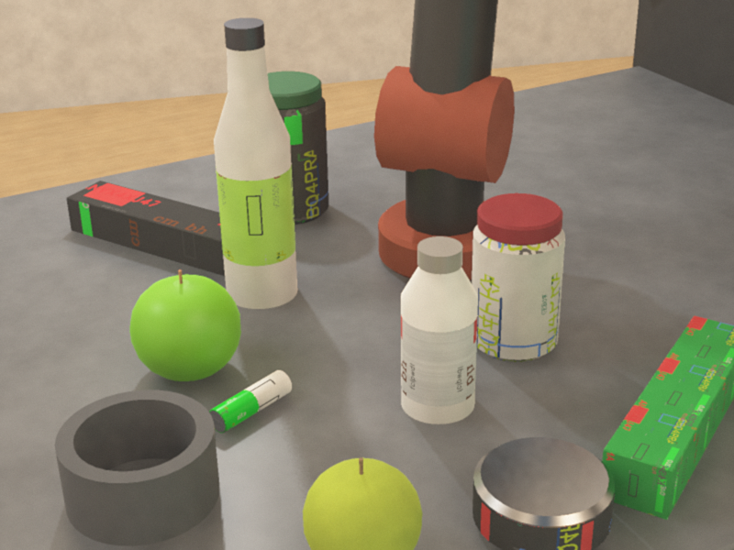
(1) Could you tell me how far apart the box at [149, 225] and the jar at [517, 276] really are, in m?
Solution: 0.362 meters
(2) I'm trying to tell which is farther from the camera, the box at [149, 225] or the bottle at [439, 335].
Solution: the box
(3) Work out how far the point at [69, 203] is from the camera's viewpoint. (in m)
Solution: 1.085 meters
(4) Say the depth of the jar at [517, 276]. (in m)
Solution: 0.845 meters
